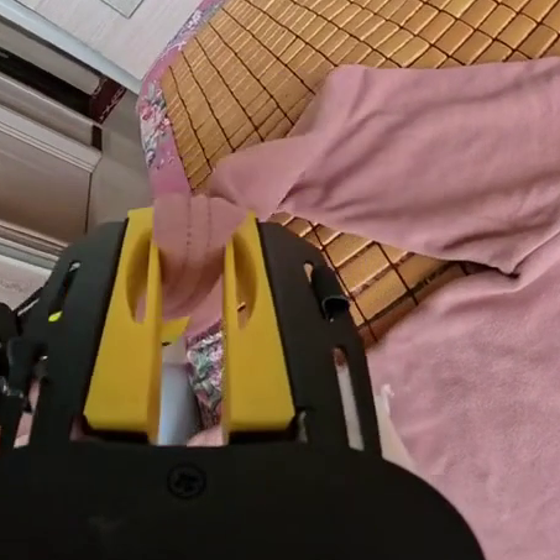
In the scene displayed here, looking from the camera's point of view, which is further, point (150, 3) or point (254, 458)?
point (150, 3)

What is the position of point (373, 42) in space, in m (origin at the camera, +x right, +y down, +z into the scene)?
(0.120, -0.252, 0.328)

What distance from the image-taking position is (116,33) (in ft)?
1.931

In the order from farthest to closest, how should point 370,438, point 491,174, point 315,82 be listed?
point 315,82 → point 491,174 → point 370,438

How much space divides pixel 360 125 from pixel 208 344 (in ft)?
0.906

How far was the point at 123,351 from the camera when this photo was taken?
0.070m

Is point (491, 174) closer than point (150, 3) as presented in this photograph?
Yes

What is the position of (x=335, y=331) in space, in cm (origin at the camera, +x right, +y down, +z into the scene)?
(1.3, 1.2, 8.4)

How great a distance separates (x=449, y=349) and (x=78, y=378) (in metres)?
0.237

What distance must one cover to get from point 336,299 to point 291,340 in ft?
0.057

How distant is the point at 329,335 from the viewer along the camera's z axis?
83 millimetres

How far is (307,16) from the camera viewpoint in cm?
39.8

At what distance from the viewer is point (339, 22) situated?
0.363m

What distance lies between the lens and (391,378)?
255mm

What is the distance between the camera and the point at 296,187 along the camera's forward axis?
32.6cm

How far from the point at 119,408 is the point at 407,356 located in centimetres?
22.7

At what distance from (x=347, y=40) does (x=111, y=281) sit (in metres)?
0.408

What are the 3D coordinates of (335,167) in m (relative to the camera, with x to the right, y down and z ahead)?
(0.054, -0.100, 0.311)

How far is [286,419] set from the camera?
0.067m

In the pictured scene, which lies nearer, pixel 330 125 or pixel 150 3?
pixel 330 125

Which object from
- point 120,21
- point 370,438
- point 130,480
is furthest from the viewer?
point 120,21

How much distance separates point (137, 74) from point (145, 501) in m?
0.903

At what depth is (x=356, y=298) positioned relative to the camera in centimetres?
29.5
